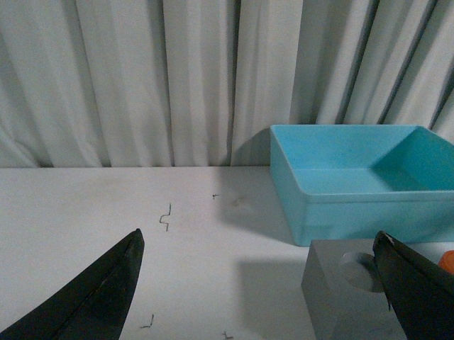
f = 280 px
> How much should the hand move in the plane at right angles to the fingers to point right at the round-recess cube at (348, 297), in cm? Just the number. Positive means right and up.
10.2, -15.4
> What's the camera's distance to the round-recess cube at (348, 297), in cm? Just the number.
25.4
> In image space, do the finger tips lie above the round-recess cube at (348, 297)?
yes
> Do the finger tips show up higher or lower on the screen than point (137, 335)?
higher
